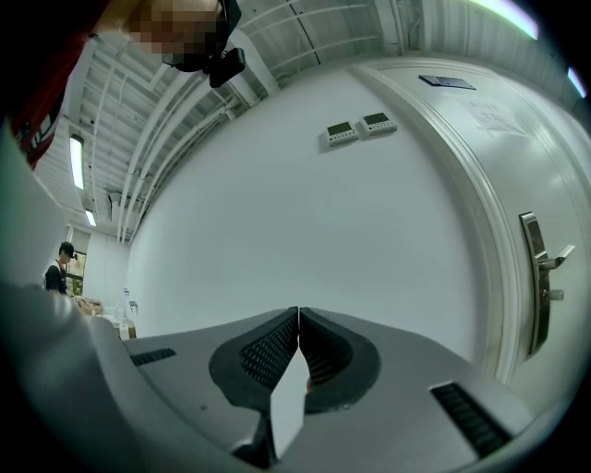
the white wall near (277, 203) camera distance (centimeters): 36.5
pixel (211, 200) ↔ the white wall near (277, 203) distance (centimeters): 37.6
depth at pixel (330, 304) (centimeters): 23.9
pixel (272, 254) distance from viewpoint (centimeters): 32.5
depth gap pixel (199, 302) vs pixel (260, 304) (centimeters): 10.6
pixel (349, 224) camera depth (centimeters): 26.8
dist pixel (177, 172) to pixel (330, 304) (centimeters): 192.5
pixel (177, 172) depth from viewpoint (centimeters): 120.4
